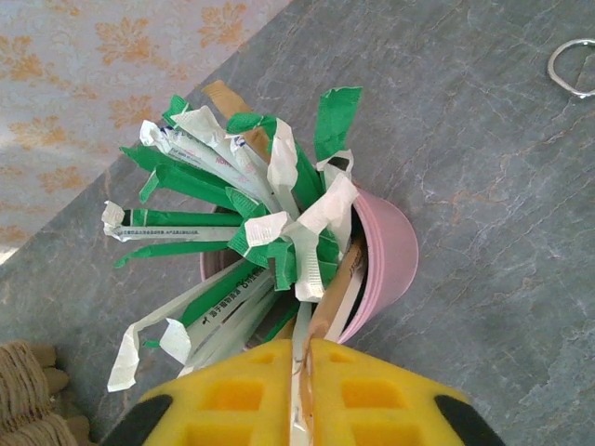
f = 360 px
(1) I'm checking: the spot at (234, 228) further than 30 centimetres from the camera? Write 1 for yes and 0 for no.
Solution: 0
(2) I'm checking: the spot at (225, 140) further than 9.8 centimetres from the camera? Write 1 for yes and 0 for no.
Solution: 1
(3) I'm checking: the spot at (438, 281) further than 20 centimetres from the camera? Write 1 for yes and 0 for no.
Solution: 1
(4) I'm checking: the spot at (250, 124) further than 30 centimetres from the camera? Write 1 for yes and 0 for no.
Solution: 0
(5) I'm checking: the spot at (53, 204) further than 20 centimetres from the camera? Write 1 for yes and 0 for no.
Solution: 1
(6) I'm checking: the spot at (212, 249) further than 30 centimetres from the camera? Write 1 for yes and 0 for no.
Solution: 0
